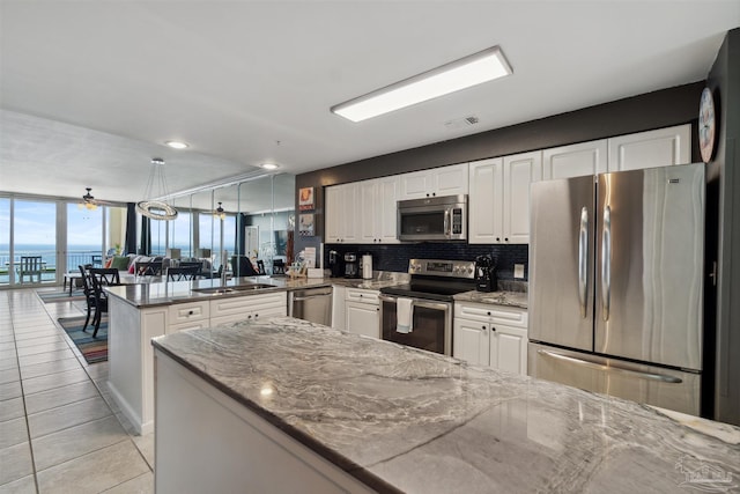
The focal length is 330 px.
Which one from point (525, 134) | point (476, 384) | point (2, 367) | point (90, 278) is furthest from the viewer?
point (90, 278)

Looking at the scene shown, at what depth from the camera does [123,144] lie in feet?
14.1

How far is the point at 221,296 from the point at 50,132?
10.5 feet

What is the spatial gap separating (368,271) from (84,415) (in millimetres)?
2896

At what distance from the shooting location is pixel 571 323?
6.89 feet

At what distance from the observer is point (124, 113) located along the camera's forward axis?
2.58m

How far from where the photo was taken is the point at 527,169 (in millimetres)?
2812

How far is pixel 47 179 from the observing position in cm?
671

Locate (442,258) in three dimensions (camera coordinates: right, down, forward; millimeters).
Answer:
(798, 128, 3691)

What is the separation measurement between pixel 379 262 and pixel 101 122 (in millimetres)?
3041

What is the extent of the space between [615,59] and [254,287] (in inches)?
134

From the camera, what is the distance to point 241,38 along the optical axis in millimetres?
1707

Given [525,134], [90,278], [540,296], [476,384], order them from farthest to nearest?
[90,278] → [525,134] → [540,296] → [476,384]

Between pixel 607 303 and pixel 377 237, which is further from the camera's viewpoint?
pixel 377 237

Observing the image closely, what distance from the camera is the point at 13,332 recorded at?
470 cm

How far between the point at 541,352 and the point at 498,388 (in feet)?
5.01

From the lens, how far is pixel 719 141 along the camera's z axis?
1702 mm

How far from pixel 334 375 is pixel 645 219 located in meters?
1.92

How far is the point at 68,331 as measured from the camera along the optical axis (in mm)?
4820

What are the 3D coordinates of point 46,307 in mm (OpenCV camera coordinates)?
(-6211, 1155, 6426)

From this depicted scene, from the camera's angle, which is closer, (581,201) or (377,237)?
(581,201)

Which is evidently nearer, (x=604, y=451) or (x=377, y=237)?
(x=604, y=451)

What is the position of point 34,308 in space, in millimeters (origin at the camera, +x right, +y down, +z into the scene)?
(-6341, 1157, 6312)
